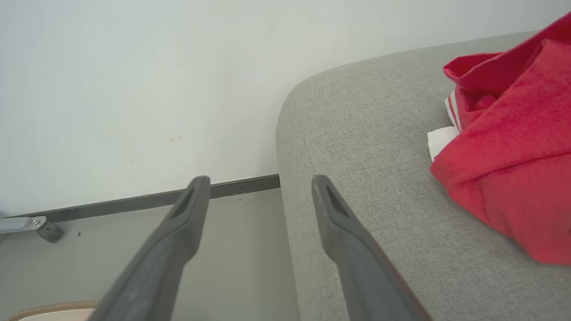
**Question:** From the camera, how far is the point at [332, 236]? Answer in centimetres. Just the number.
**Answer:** 8.5

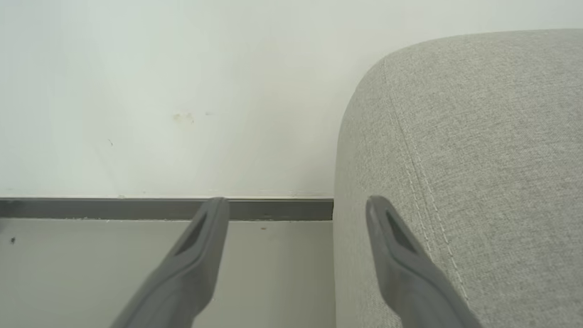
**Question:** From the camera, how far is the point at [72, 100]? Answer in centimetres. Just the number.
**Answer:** 53.4

